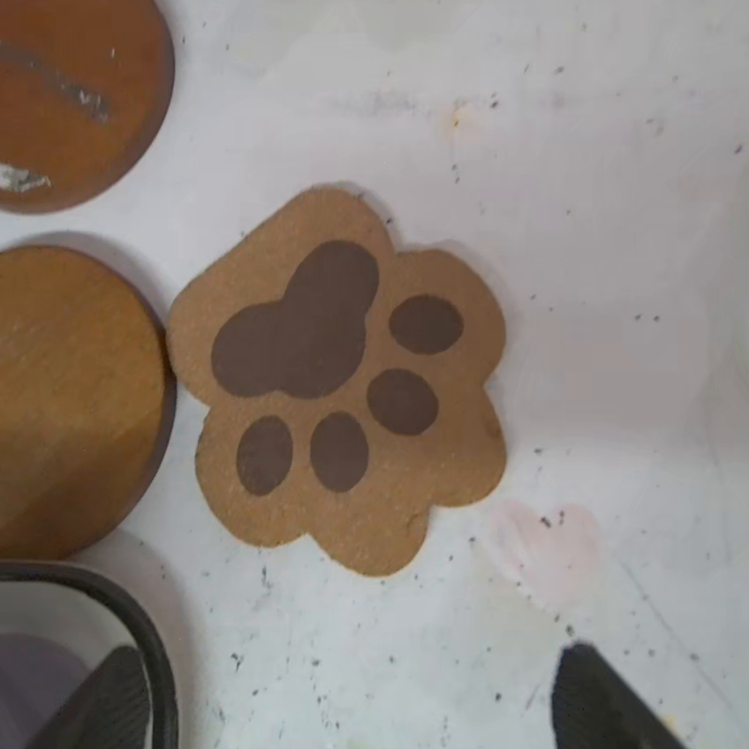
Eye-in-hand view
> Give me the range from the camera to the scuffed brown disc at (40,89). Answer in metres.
about 0.238m
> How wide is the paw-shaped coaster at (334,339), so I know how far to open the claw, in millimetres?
about 118mm
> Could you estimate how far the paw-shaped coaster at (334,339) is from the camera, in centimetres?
about 21.0cm
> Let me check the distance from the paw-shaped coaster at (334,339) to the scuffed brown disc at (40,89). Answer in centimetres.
about 15.4cm
